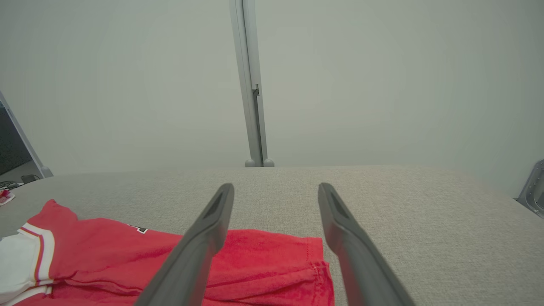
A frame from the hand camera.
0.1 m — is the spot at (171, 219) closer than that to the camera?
nope
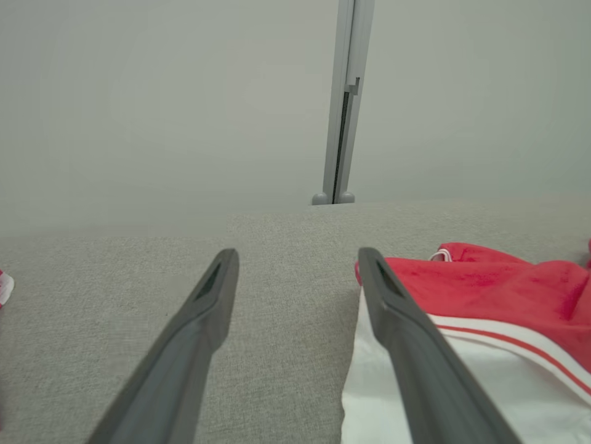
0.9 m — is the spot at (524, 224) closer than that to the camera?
yep
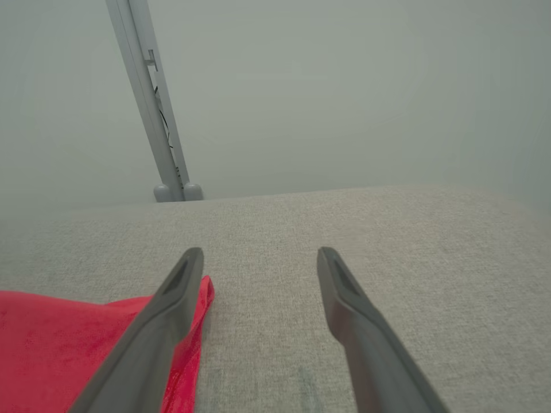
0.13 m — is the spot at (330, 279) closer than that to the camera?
yep
